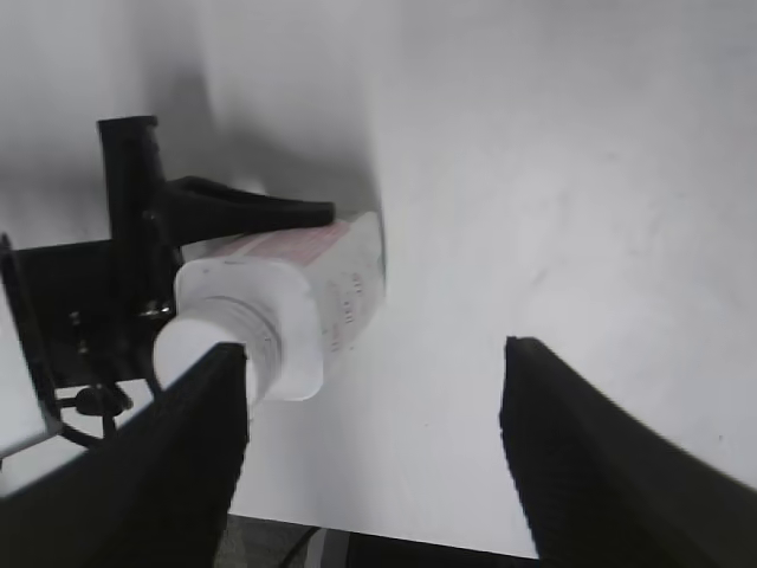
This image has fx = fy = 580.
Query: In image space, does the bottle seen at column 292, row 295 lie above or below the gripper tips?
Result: above
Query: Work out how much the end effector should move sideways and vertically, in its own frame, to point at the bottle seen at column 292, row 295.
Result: 2.8 cm left; 2.1 cm down
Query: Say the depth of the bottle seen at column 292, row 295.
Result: 20.3 cm
